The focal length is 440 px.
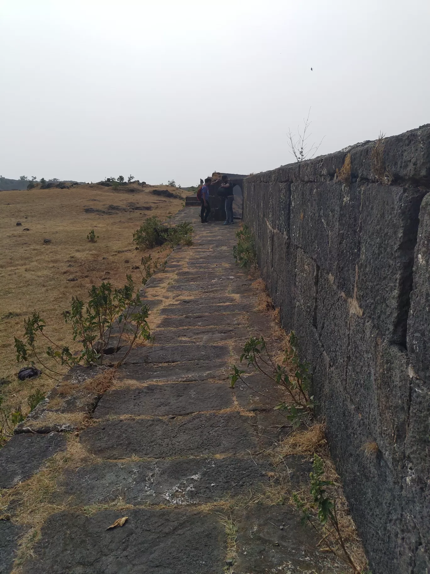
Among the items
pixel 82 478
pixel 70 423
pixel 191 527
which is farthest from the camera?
pixel 70 423

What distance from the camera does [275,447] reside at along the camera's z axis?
198cm

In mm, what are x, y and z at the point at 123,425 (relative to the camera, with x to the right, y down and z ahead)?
(-471, 711, 2234)

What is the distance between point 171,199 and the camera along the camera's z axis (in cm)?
2412

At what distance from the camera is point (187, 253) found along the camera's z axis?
305 inches

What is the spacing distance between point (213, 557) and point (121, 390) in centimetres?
136

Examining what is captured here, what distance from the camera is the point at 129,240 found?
11523 mm

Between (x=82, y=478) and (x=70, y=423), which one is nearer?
(x=82, y=478)

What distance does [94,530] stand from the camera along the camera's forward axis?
1.56 meters

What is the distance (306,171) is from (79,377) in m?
1.91

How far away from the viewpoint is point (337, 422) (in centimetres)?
175

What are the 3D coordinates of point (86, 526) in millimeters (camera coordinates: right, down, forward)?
(-465, 869, 1578)

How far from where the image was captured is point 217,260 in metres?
6.82

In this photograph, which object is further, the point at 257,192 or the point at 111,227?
the point at 111,227

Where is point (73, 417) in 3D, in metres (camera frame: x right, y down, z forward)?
(-0.75, 0.69, 2.30)

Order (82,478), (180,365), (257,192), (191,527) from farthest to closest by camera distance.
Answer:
(257,192) → (180,365) → (82,478) → (191,527)

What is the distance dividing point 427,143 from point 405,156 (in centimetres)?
11

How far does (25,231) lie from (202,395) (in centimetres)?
1156

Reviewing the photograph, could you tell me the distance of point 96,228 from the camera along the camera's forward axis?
13.6 m

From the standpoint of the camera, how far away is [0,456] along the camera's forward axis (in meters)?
2.00

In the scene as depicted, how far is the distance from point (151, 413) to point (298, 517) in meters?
1.02

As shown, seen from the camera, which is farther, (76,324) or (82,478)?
(76,324)

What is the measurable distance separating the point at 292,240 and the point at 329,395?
1373 millimetres
